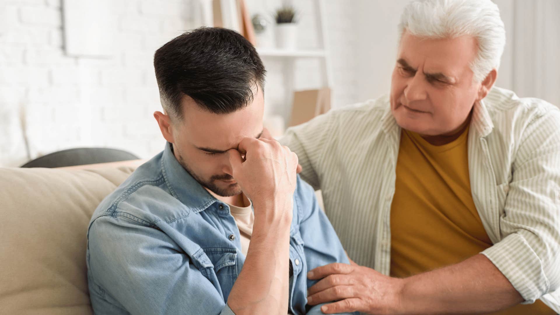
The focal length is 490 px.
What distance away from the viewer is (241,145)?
3.40 ft

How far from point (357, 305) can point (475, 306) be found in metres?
0.36

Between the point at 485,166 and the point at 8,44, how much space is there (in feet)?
6.68

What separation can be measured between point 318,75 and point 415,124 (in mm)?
2096

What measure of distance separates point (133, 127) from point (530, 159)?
1.96 metres

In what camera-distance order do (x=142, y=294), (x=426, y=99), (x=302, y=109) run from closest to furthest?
(x=142, y=294), (x=426, y=99), (x=302, y=109)

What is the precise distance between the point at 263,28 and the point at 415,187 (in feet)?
5.68

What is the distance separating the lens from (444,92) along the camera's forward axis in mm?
1452

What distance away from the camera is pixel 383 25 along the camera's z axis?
141 inches

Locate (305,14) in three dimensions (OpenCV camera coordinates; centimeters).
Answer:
(18, -99, 344)

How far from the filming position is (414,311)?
1334mm

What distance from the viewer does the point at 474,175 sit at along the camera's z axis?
1482 mm

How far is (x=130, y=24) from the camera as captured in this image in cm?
259

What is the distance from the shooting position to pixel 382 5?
3562 mm

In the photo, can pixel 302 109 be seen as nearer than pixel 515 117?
No

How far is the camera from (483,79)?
1.50 m

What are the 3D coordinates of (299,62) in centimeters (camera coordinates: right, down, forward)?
(14, -65, 342)

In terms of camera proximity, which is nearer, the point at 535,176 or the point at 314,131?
the point at 535,176

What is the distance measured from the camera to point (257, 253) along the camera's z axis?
974 millimetres

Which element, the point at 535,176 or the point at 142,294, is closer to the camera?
the point at 142,294

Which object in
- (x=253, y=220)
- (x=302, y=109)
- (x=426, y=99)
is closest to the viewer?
(x=253, y=220)

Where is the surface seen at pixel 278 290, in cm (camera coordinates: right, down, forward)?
(0, 26, 97)

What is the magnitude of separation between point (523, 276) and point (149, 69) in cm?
209
